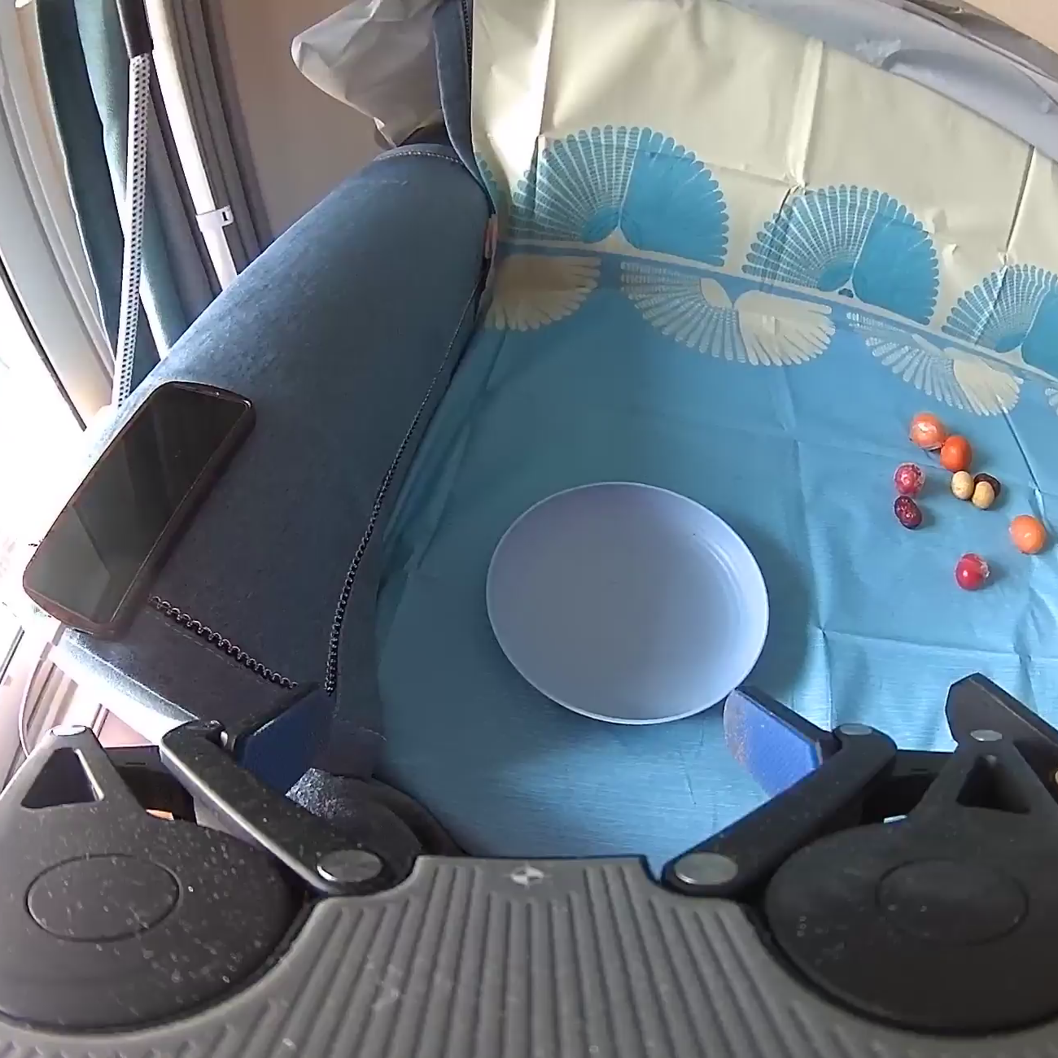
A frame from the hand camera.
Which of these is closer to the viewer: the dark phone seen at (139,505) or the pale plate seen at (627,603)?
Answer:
the dark phone
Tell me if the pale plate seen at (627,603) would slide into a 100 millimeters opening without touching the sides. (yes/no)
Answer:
no
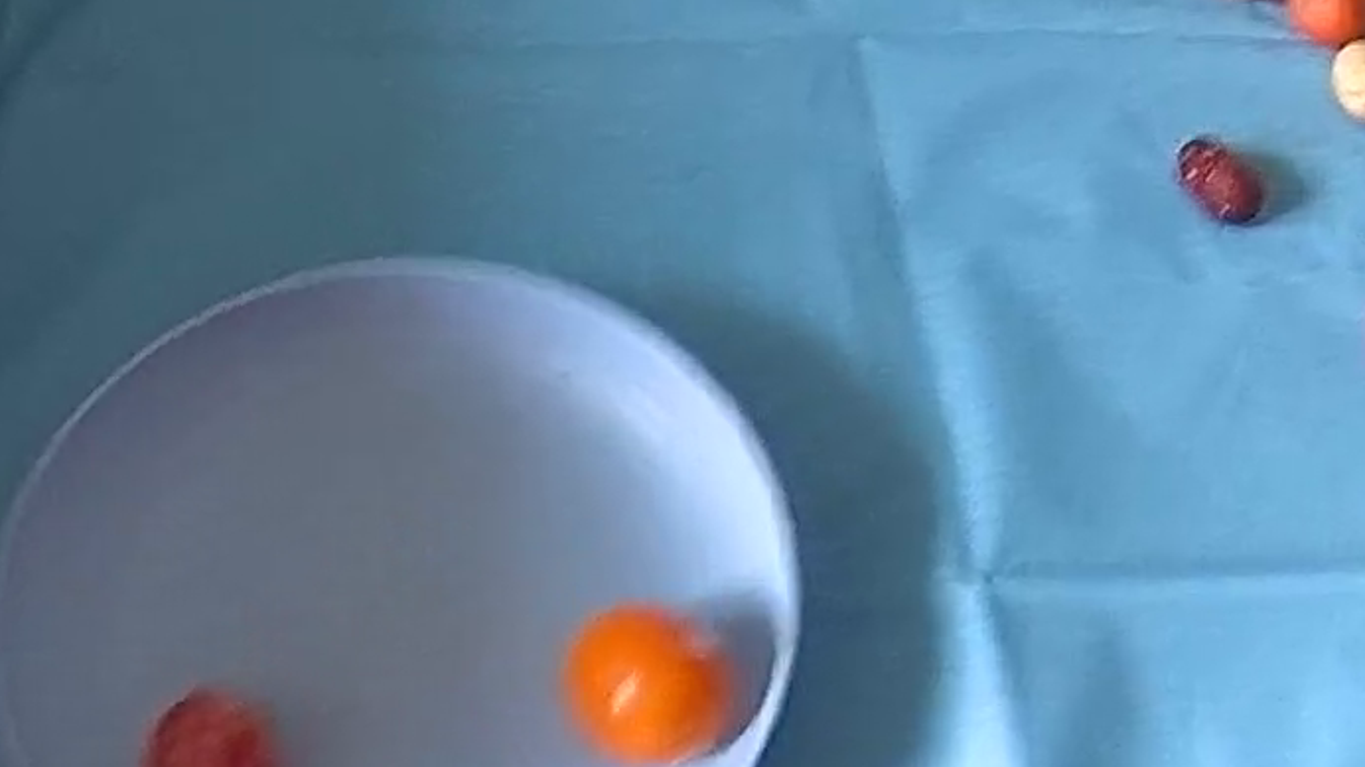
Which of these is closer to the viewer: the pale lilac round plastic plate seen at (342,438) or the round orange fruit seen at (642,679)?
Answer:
the round orange fruit
